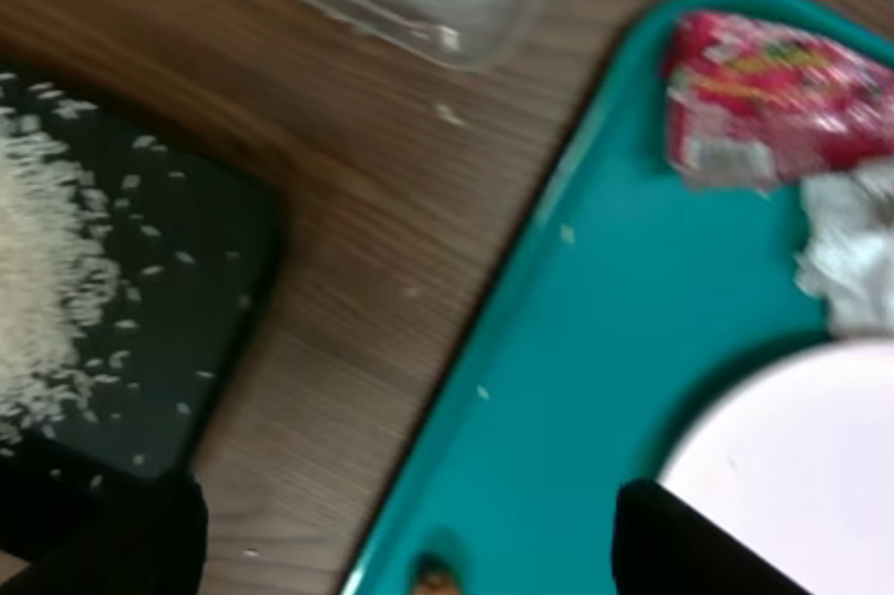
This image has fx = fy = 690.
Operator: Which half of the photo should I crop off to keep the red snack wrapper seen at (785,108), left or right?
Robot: left
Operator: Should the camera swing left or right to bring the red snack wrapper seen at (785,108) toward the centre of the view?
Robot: right
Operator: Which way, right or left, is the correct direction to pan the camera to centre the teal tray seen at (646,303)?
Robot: right
